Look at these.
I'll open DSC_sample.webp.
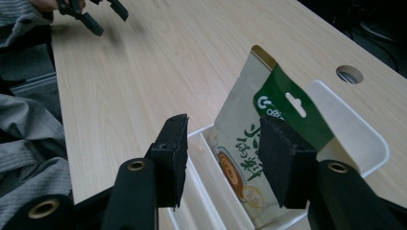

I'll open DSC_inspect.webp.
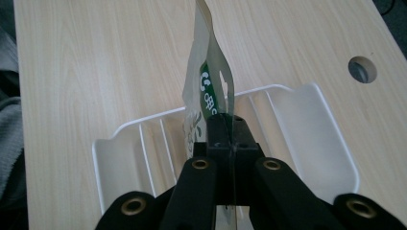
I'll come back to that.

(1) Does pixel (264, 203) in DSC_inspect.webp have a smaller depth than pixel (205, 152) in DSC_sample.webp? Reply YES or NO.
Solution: YES.
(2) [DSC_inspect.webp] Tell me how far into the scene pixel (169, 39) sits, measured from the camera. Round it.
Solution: 0.33 meters.
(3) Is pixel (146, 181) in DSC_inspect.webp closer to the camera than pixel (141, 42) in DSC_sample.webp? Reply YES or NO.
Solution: YES.
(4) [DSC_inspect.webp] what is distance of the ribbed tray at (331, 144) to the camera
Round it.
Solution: 0.22 meters.
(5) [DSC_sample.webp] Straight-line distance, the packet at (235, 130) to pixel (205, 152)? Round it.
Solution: 0.10 meters.
